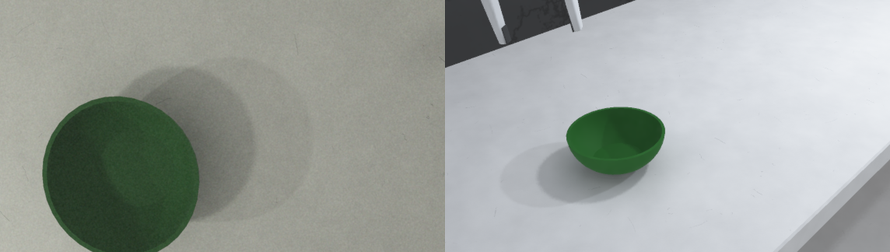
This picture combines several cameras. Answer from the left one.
Measured in 3D, the distance from the bowl at pixel x=121, y=177 to point x=414, y=190 is 188 mm.
The estimated depth of point x=314, y=86 from the camera is 244 mm.
The distance from the camera to the bowl at pixel x=121, y=177 comes out to 263 mm.
The estimated depth of point x=414, y=93 from the camera is 236 mm.
Relative to the camera, point x=232, y=65 sits at a depth of 250 mm.
In camera coordinates, point x=426, y=92 has a depth of 235 mm.
The camera sees point x=263, y=171 at a depth of 253 mm.
In this image, the depth of point x=318, y=13 is roughly 240 mm.
